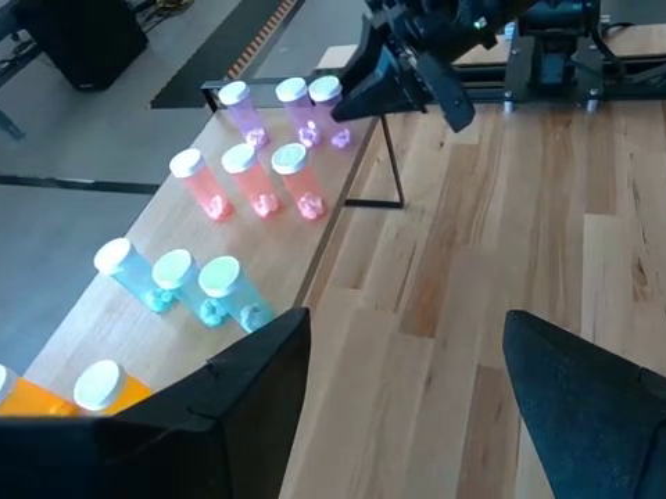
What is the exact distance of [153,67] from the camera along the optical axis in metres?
3.164

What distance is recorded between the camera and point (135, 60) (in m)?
3.318

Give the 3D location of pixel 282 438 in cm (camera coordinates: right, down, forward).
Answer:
(-0.9, 3.5, 8.5)

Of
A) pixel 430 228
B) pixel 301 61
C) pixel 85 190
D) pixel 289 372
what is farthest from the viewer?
pixel 301 61

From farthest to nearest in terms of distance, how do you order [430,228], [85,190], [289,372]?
[85,190] → [430,228] → [289,372]

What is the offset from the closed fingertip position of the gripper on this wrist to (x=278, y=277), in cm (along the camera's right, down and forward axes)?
(-6.1, 0.1, 23.4)

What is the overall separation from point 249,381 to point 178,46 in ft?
12.029

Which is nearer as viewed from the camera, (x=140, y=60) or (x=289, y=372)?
(x=289, y=372)

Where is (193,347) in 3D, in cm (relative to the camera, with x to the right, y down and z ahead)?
(-9.8, 6.9, 32.7)

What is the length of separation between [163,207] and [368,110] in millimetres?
218

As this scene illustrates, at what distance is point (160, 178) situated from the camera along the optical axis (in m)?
2.279

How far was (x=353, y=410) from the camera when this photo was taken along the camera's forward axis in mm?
415

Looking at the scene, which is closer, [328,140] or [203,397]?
[203,397]

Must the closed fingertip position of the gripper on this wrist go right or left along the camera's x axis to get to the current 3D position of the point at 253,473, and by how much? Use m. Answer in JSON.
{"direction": "left", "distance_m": 0.033}

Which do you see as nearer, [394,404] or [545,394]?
[545,394]

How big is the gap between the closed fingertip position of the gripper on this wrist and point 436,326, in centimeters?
34.9

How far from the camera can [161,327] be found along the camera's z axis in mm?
347

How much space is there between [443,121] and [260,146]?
0.306m

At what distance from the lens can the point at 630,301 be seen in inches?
15.51

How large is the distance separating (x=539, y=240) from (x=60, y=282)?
6.777 ft

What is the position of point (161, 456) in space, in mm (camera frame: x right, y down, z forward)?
(-16, 20, 45)

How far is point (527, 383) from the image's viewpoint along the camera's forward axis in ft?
0.294

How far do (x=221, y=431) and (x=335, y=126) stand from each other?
0.402 m

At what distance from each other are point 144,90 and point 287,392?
328.2 centimetres

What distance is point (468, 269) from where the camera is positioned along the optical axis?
0.470 m

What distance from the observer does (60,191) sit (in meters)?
2.481

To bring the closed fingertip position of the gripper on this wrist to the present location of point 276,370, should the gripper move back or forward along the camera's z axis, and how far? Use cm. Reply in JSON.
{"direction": "back", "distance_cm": 2.9}
